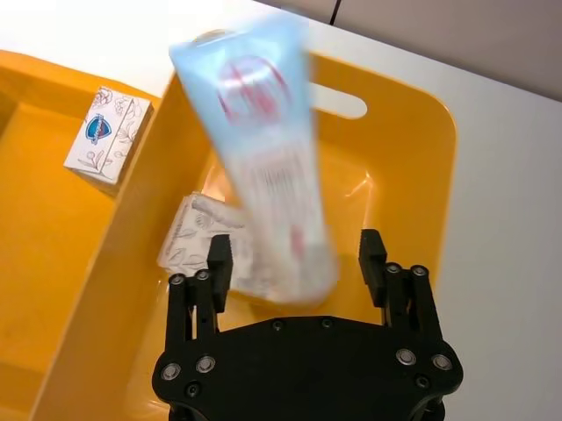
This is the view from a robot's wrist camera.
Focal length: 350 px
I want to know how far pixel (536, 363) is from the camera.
35.4 cm
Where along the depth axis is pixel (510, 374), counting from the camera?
34.7 cm
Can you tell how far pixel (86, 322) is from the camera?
19.7 cm
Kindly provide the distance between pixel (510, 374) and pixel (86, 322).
39.0 cm
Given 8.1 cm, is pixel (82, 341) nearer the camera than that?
no
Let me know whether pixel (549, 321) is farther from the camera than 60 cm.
no
